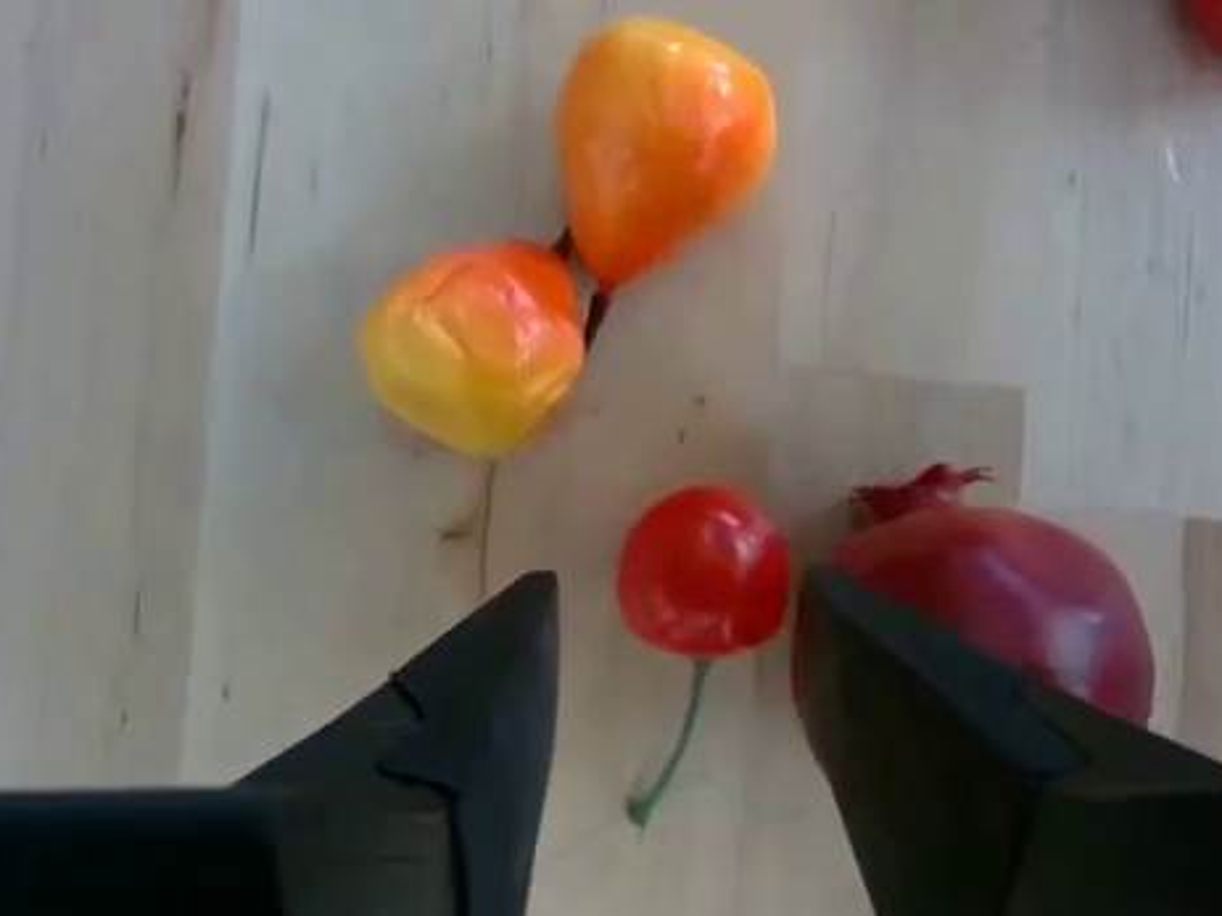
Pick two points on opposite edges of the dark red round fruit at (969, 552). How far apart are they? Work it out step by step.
Physical size ≈ 4.7 cm
Edges: (855, 492), (1152, 648)
Size in pixels = √((1152 - 855)² + (648 - 492)²) = 335 px
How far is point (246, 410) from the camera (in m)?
0.13
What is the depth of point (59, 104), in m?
0.13
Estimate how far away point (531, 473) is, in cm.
13.7
